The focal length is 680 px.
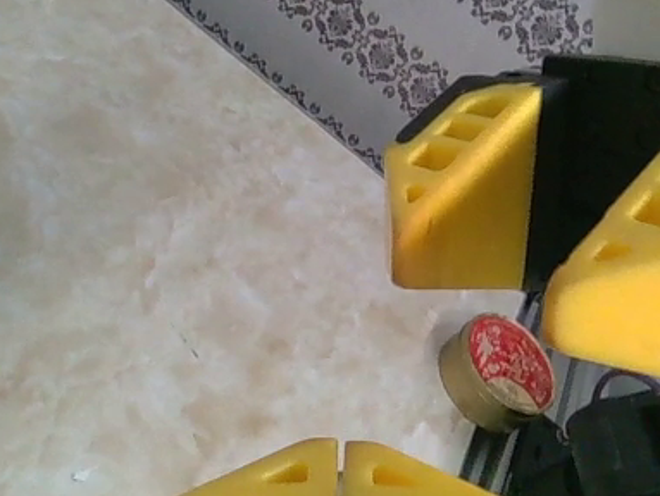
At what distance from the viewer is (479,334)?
58.6 cm

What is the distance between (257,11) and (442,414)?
0.50 meters

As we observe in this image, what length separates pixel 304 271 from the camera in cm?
58.6

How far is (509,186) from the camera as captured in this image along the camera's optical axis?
0.17m

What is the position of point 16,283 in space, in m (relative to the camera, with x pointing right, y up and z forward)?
(-0.208, -0.023, 0.450)

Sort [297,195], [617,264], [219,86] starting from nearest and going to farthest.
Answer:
[617,264], [297,195], [219,86]

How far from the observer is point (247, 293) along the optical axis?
0.54 meters

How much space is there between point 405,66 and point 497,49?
0.10 metres

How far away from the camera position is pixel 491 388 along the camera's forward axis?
555mm

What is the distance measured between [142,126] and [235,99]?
0.400 feet

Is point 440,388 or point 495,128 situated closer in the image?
point 495,128

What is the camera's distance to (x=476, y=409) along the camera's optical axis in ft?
1.86

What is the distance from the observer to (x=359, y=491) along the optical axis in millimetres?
76

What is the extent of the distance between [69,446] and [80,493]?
0.093ft

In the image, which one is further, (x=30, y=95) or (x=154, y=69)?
(x=154, y=69)

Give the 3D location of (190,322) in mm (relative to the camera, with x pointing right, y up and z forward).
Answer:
(-102, -55, 498)

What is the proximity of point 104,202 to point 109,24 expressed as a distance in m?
0.23

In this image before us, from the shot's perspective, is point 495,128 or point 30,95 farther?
point 30,95

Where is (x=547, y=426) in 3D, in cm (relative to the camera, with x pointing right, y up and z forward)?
(18.9, -15.4, 58.9)

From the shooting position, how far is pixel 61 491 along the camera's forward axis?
1.269ft

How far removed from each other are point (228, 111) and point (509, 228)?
20.90 inches

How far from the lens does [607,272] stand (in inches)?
4.67

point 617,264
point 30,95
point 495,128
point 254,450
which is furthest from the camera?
point 30,95
